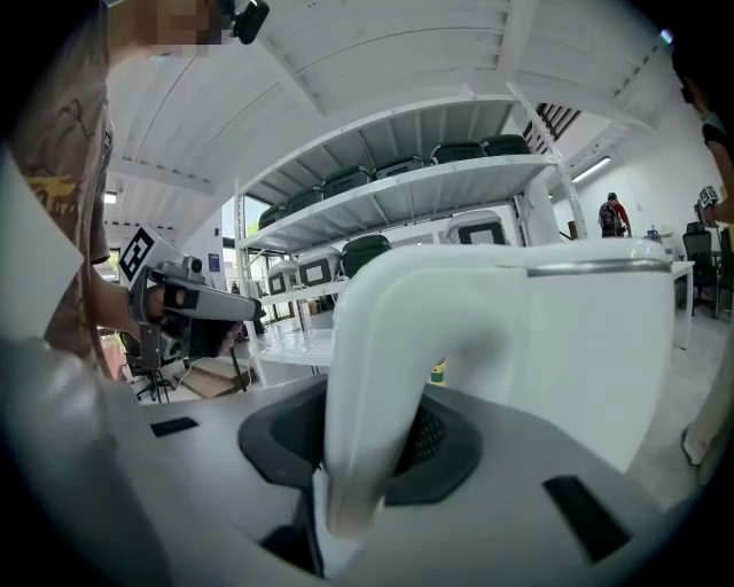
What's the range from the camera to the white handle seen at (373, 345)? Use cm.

roughly 6.2 centimetres

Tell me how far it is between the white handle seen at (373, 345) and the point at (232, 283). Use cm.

roughly 522.0 centimetres

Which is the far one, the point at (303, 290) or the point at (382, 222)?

the point at (382, 222)

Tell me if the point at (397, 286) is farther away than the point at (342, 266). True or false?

false

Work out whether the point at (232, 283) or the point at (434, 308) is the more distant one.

the point at (232, 283)

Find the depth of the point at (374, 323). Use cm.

roughly 6.2 centimetres

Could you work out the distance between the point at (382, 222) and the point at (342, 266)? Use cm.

roughly 52.8 centimetres

